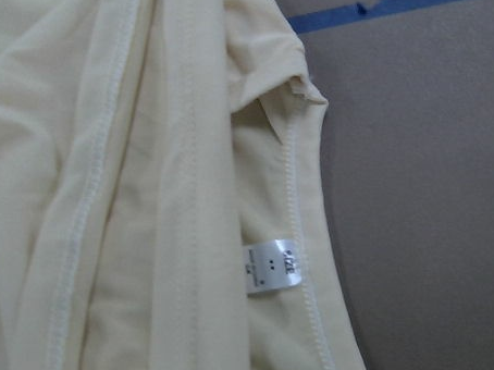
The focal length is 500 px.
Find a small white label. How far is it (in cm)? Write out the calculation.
Position in the image: (272, 268)
Endpoints: (266, 242), (275, 288)
Size in pixels = √((275 - 266)² + (288 - 242)²) = 47 px
Actual size ≈ 2.0 cm
Distance = focal length · actual size / size in pixels = 500 · 2.0 / 47 = 21.3 cm
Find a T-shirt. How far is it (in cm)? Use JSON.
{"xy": [151, 325], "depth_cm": 19.4}
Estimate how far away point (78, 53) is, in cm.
25.1
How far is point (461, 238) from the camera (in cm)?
21.6
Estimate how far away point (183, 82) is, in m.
0.229
